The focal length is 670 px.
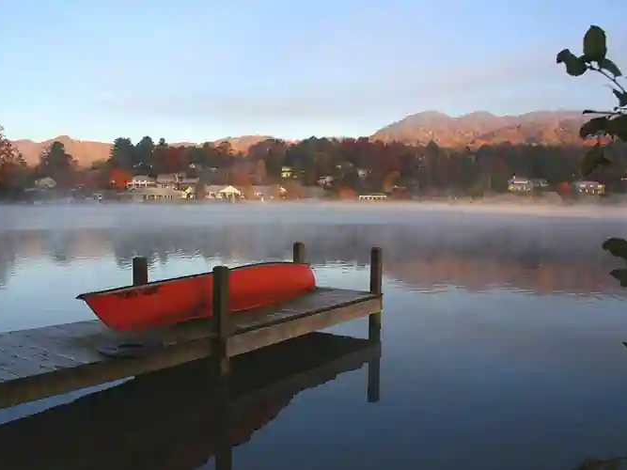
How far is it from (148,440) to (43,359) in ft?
3.37

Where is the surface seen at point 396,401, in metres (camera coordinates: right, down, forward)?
(0.78, 1.57, 6.29)

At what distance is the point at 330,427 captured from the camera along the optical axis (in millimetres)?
5652

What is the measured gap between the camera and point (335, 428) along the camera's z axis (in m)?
5.63

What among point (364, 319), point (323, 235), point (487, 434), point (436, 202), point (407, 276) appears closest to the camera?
point (487, 434)

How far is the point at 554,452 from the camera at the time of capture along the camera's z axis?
505 cm

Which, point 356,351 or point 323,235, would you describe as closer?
point 356,351

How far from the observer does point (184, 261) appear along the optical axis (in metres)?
16.2

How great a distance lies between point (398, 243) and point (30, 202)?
166ft

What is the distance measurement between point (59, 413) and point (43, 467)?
3.26 feet

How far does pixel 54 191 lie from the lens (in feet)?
246

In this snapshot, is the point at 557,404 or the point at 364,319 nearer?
the point at 557,404

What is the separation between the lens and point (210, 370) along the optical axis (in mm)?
6045

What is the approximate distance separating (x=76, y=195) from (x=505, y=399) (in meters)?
75.0

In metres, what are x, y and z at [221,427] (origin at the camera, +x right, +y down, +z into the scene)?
(-0.78, 1.62, 5.63)

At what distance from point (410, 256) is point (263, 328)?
1212cm

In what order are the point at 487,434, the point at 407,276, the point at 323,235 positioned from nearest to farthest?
the point at 487,434 → the point at 407,276 → the point at 323,235

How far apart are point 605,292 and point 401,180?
67601 millimetres

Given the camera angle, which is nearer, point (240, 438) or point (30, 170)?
point (240, 438)

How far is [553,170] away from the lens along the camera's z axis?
67660 mm

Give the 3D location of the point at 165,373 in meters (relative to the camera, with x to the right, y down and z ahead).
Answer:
(-1.47, 1.38, 6.69)

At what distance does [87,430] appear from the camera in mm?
5285

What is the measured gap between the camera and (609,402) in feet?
20.4
